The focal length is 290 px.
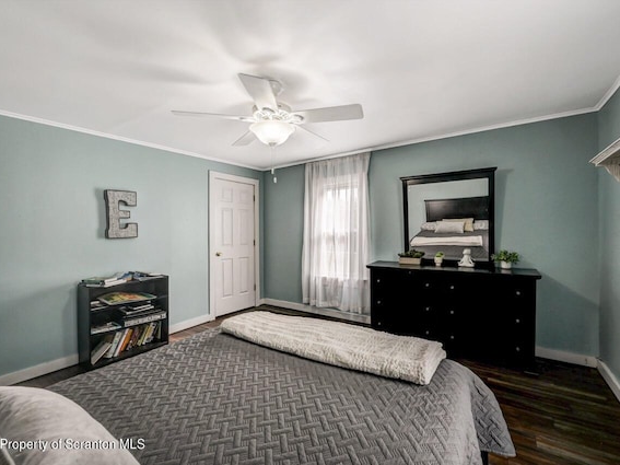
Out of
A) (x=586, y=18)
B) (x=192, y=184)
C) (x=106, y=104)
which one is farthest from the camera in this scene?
(x=192, y=184)

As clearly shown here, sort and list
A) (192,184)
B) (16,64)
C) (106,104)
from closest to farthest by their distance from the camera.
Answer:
(16,64) → (106,104) → (192,184)

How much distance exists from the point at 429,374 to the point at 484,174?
2663 mm

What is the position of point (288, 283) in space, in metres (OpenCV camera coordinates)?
(-0.38, 0.88, 4.99)

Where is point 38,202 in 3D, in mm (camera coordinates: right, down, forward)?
(-2631, -286, 2783)

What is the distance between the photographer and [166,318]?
3.39 meters

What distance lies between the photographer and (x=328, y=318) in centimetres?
438

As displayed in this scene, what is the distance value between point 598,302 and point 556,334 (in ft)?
1.57

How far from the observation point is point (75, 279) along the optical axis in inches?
119

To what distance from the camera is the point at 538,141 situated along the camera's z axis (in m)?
3.07

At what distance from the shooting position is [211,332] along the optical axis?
2.10 m

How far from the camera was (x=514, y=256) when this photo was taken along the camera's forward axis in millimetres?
3074

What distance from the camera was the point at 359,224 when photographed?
13.5ft

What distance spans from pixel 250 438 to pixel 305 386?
39 cm

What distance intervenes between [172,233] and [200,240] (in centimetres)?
44

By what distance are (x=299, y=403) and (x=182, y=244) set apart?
10.9 ft

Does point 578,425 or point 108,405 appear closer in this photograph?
point 108,405

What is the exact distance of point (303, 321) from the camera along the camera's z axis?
7.05ft

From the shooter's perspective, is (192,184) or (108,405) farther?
(192,184)

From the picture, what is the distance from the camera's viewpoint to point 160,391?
1.31 m

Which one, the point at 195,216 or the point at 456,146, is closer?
the point at 456,146

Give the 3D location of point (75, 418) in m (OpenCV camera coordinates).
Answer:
(-0.69, 0.55, 0.85)

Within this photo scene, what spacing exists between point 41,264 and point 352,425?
3.27 metres
